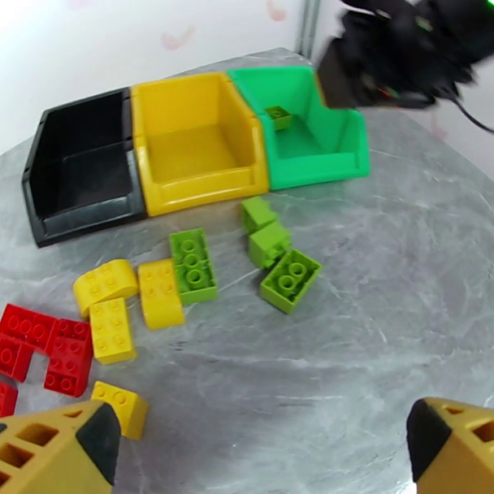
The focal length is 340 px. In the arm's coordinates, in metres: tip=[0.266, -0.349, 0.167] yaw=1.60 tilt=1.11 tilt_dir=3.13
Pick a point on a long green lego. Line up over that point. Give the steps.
Long green lego: pixel (284, 287)
Spot straight below the gripper: (248, 451)
Gap right in the picture ≈ 0.029 m
Gap up in the picture ≈ 0.136 m
Picture right, in the arm's axes = (cos(yaw), sin(yaw)) = (cos(1.60), sin(1.60)) = (-0.029, 1.000)
Picture up, in the arm's axes = (-sin(yaw), cos(yaw)) = (-1.000, -0.029)
Move = gap right × picture right + gap up × picture up = 0.029 × (-0.029, 1.000) + 0.136 × (-1.000, -0.029) = (-0.137, 0.025) m
Goal = tip + move = (0.266, -0.349) + (-0.137, 0.025) = (0.129, -0.324) m
Distance to move = √((-0.137)² + 0.025²) = 0.139 m
Lined up before moving (within 0.02 m)? 0.139 ≥ 0.02, so no
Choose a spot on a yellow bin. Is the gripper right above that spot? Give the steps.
Yellow bin: pixel (197, 132)
Spot straight below the gripper: (248, 451)
Gap right in the picture ≈ -0.076 m
Gap up in the picture ≈ 0.365 m
Picture right, in the arm's axes = (cos(yaw), sin(yaw)) = (cos(1.60), sin(1.60)) = (-0.029, 1.000)
Picture up, in the arm's axes = (-sin(yaw), cos(yaw)) = (-1.000, -0.029)
Move = gap right × picture right + gap up × picture up = -0.076 × (-0.029, 1.000) + 0.365 × (-1.000, -0.029) = (-0.363, -0.087) m
Goal = tip + move = (0.266, -0.349) + (-0.363, -0.087) = (-0.097, -0.436) m
Distance to move = √((-0.363)² + (-0.087)²) = 0.373 m
Lined up (within 0.02 m)? 0.373 ≥ 0.02, so no
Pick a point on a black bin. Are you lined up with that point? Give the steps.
Black bin: pixel (81, 188)
Spot straight below the gripper: (248, 451)
Gap right in the picture ≈ -0.204 m
Gap up in the picture ≈ 0.259 m
Picture right, in the arm's axes = (cos(yaw), sin(yaw)) = (cos(1.60), sin(1.60)) = (-0.029, 1.000)
Picture up, in the arm's axes = (-sin(yaw), cos(yaw)) = (-1.000, -0.029)
Move = gap right × picture right + gap up × picture up = -0.204 × (-0.029, 1.000) + 0.259 × (-1.000, -0.029) = (-0.253, -0.212) m
Goal = tip + move = (0.266, -0.349) + (-0.253, -0.212) = (0.013, -0.561) m
Distance to move = √((-0.253)² + (-0.212)²) = 0.330 m
Lined up (within 0.02 m)? 0.330 ≥ 0.02, so no
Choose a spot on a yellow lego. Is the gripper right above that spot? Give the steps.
Yellow lego: pixel (113, 280)
Spot straight below the gripper: (248, 451)
Gap right in the picture ≈ -0.118 m
Gap up in the picture ≈ 0.129 m
Picture right, in the arm's axes = (cos(yaw), sin(yaw)) = (cos(1.60), sin(1.60)) = (-0.029, 1.000)
Picture up, in the arm's axes = (-sin(yaw), cos(yaw)) = (-1.000, -0.029)
Move = gap right × picture right + gap up × picture up = -0.118 × (-0.029, 1.000) + 0.129 × (-1.000, -0.029) = (-0.126, -0.122) m
Goal = tip + move = (0.266, -0.349) + (-0.126, -0.122) = (0.140, -0.471) m
Distance to move = √((-0.126)² + (-0.122)²) = 0.175 m
Lined up (within 0.02 m)? 0.175 ≥ 0.02, so no
